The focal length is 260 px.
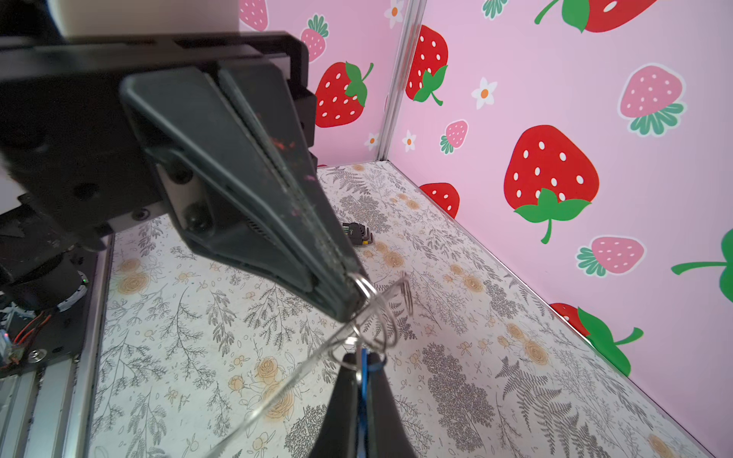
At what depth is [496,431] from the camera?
347 millimetres

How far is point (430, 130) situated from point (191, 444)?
776 millimetres

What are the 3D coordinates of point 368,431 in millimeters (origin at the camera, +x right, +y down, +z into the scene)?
(2, 51, 67)

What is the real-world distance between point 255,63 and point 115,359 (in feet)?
1.402

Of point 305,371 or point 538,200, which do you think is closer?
point 305,371

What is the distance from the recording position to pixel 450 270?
558 mm

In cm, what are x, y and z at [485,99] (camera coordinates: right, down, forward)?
(28.8, -27.0, 60.4)

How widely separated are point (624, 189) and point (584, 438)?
1.204 feet

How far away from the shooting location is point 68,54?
67 mm

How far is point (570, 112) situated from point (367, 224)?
17.53 inches

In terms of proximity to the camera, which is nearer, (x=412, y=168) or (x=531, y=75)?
(x=531, y=75)

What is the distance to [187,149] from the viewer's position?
67 millimetres

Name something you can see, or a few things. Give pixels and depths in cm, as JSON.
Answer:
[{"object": "key", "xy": [362, 380], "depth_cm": 8.0}]

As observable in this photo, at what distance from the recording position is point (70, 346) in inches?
12.65

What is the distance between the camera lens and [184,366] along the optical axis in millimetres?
336

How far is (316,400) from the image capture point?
335mm

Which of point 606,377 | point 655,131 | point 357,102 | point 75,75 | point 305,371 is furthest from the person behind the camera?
point 357,102

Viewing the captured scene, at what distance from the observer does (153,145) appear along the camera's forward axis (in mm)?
75
